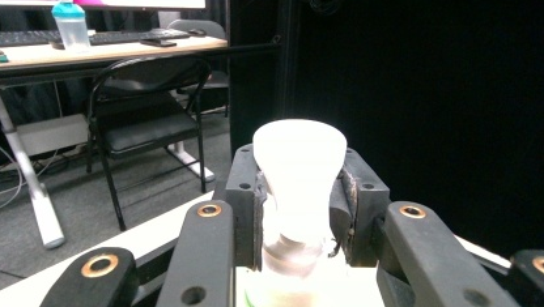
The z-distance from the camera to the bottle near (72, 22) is 91.6 centimeters.
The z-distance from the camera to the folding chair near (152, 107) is 131.3 centimeters.
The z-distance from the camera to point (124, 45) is 114.3 centimeters.
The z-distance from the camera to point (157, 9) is 140.0 centimeters.
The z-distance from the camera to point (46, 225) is 122.7 centimeters.
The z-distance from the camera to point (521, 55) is 86.3 centimeters.
